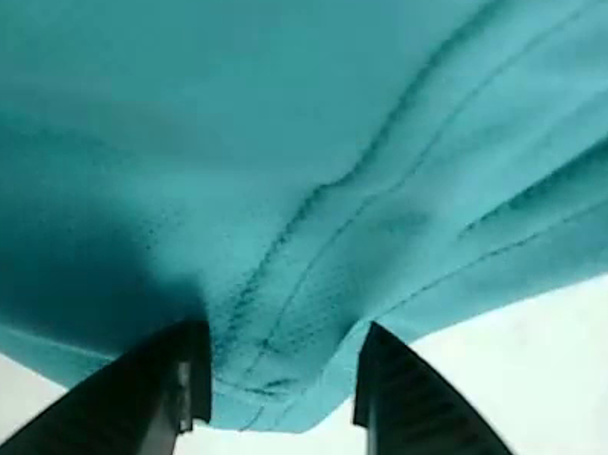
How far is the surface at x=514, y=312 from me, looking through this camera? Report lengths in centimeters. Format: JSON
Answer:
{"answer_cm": 14.2}
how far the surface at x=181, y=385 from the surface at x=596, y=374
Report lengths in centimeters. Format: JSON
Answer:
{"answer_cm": 8.8}
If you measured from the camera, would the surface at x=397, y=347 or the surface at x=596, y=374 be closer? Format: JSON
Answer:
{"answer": "surface at x=397, y=347"}
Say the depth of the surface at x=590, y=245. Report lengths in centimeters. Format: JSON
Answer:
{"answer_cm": 13.2}
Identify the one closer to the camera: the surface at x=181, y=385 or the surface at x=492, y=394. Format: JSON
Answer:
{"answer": "surface at x=181, y=385"}
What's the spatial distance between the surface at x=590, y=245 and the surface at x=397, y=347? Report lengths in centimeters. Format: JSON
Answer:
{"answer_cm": 4.1}
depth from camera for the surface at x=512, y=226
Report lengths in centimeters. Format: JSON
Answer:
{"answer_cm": 13.3}
